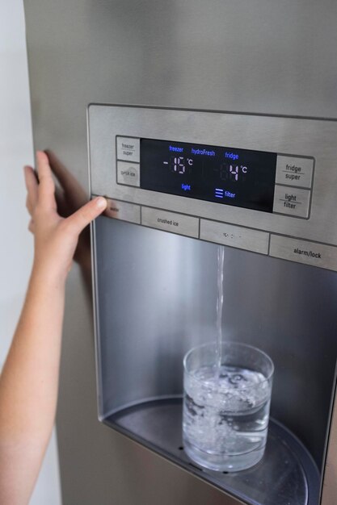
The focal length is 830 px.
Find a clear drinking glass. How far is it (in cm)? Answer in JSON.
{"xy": [226, 405], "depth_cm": 74.3}
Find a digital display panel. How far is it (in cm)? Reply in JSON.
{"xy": [208, 173], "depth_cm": 64.4}
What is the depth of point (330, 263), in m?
0.600
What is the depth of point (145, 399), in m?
0.819
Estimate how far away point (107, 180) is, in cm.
70.7
